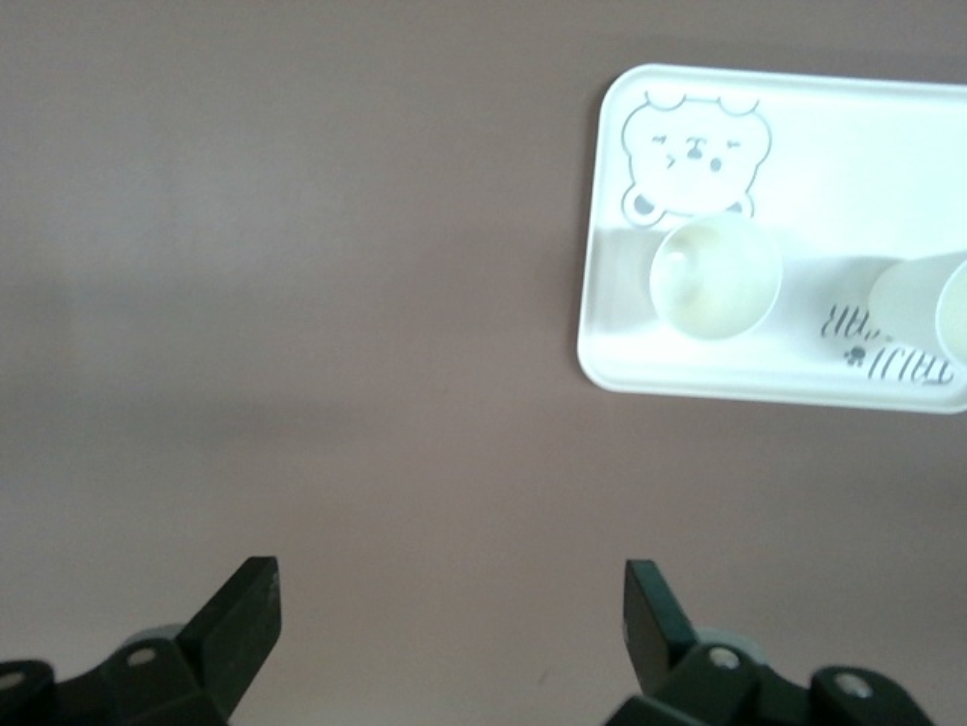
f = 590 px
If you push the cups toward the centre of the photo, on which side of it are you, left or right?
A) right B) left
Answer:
A) right
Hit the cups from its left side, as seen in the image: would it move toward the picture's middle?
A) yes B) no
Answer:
B) no
